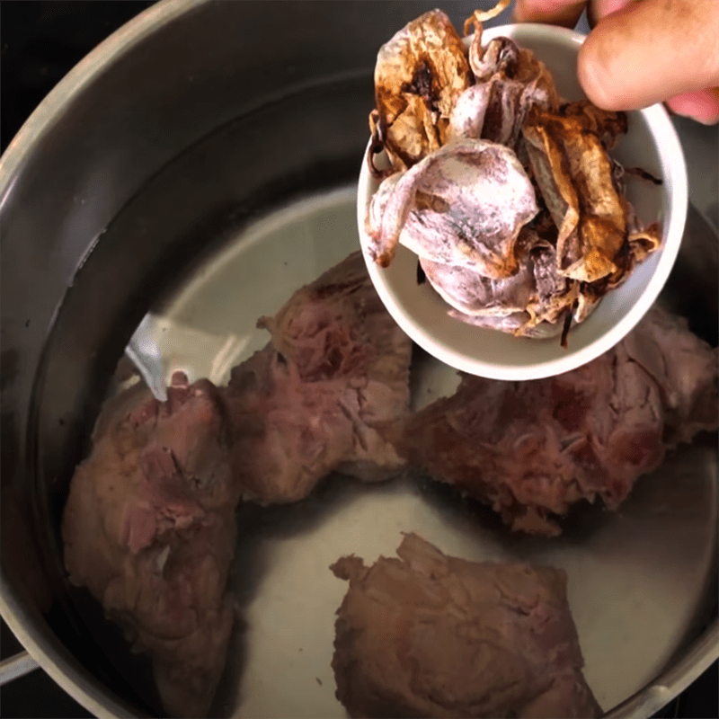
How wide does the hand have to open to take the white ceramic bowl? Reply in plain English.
8.9 centimetres or so.

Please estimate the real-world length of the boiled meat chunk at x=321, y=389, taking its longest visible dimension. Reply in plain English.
9.1 centimetres.

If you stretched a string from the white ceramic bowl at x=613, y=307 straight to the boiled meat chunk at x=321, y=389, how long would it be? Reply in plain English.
Just about 12.1 centimetres.

